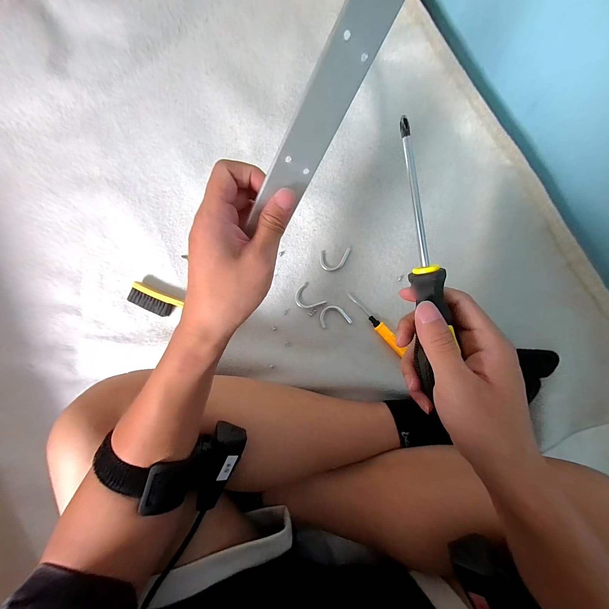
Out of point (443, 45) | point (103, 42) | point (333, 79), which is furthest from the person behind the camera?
point (103, 42)

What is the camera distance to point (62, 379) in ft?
1.28

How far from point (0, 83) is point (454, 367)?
0.75 m

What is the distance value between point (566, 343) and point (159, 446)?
1.523ft

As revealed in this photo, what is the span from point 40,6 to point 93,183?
0.29m

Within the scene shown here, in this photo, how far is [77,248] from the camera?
415mm

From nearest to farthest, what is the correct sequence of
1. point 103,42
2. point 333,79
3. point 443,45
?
point 333,79, point 443,45, point 103,42

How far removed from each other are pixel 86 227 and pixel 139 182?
114mm

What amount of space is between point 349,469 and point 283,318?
0.21 m

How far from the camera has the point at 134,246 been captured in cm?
40.0

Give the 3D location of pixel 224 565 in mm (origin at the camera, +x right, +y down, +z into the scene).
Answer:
(-82, 266, 263)

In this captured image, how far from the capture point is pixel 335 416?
1.034 feet

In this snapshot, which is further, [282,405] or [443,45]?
[443,45]

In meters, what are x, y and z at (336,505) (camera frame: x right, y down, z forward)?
(0.039, 0.240, 0.308)

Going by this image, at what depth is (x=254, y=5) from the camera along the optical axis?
16.16 inches

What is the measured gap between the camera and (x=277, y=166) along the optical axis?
18.5cm

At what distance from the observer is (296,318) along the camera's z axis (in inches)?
14.97

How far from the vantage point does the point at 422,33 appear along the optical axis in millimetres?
347

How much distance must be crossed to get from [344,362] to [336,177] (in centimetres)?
27.1

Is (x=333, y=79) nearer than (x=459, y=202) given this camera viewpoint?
Yes

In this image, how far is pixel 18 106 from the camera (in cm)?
42.3

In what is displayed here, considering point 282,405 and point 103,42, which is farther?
point 103,42

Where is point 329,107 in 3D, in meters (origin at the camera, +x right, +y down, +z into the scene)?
(0.017, -0.134, 0.175)
